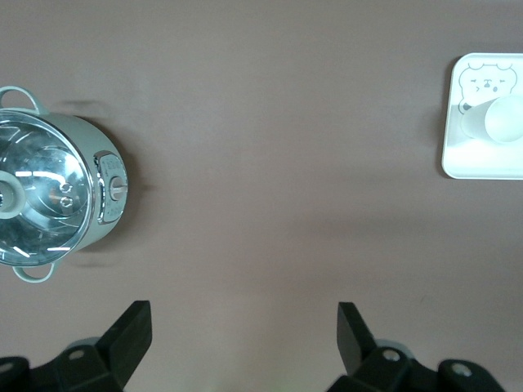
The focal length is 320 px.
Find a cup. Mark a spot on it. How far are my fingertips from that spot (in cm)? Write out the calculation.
Where the fingertips would meet: pixel (244, 319), depth ≈ 16.4 cm
Cup: pixel (494, 120), depth ≈ 49.4 cm
Forward = object depth − fingertip depth = 49.4 − 16.4 = 33.0 cm
Right of the fingertips ≈ 37.3 cm
Down from the fingertips ≈ -18.7 cm
Straight-line distance = √(forward² + right² + down²) = √(33.0² + 37.3² + (-18.7)²) = 53.2 cm
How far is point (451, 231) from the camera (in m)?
0.616
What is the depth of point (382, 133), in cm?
58.6
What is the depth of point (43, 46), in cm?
56.8
